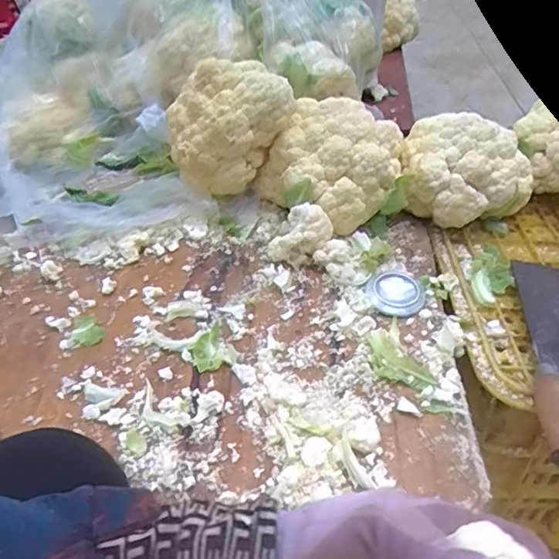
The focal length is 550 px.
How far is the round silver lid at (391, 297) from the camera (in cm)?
60.0
